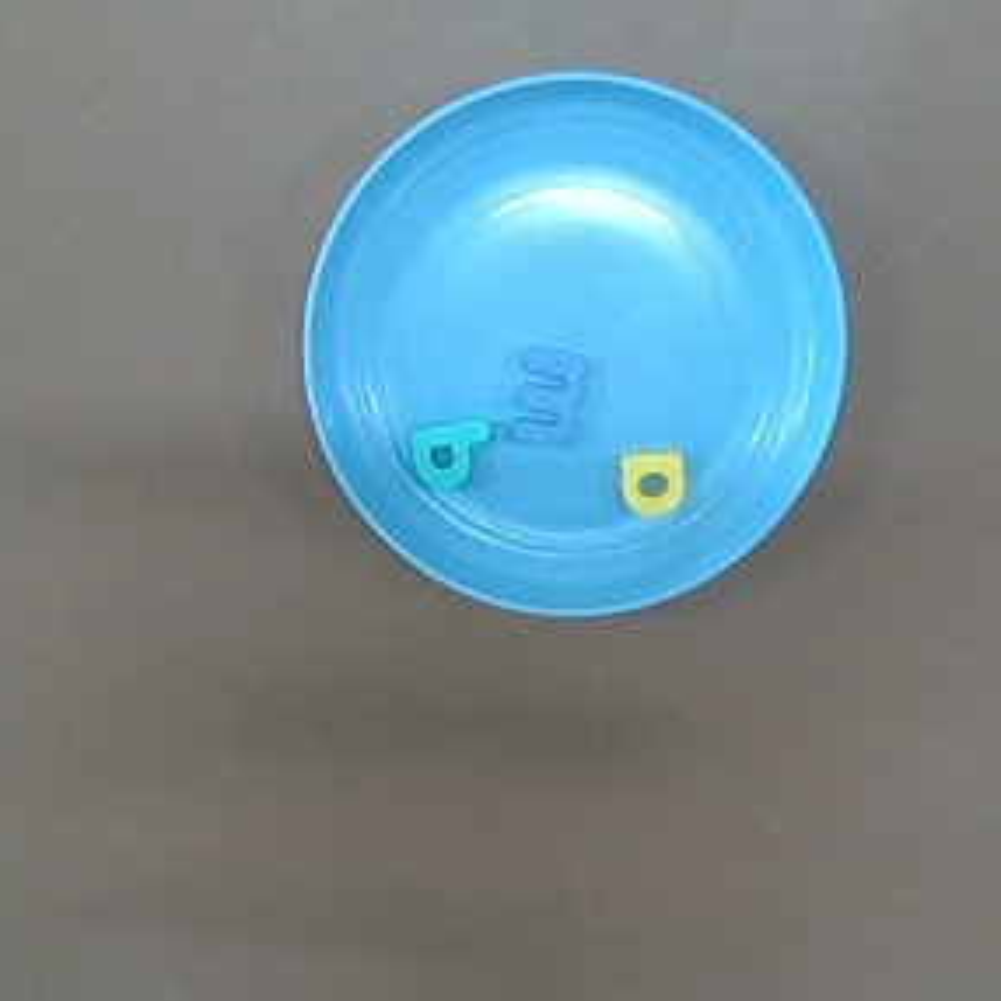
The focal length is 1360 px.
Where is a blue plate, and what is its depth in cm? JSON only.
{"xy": [579, 334], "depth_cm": 51.1}
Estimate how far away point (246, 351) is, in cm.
52.0
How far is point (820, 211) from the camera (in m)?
0.500
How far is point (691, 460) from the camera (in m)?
0.523
